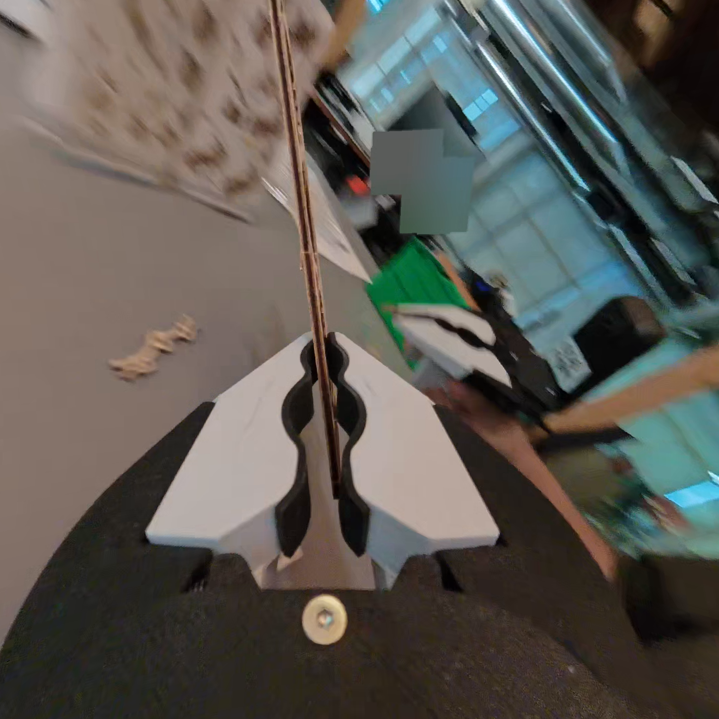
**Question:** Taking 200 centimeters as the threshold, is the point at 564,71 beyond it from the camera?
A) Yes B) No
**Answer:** A

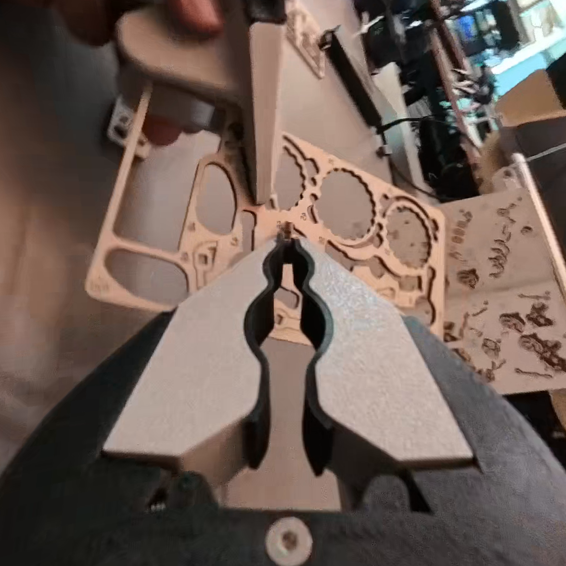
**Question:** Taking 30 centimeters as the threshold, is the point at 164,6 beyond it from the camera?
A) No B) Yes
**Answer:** A

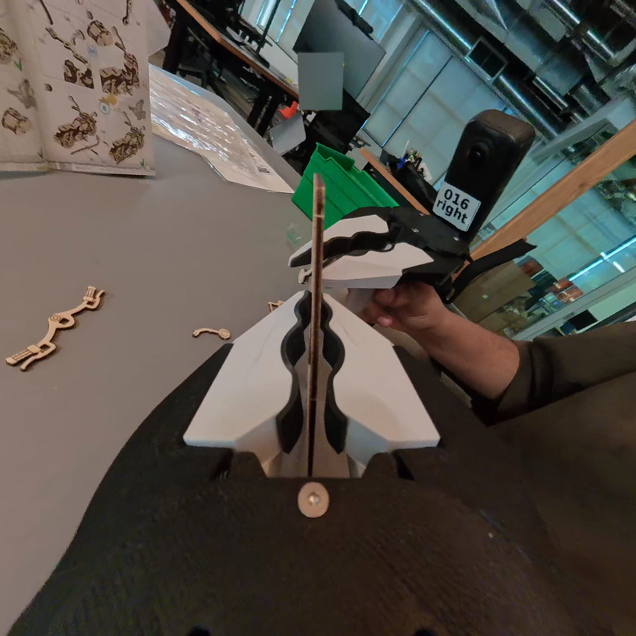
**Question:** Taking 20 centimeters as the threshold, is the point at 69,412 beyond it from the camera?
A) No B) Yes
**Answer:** A

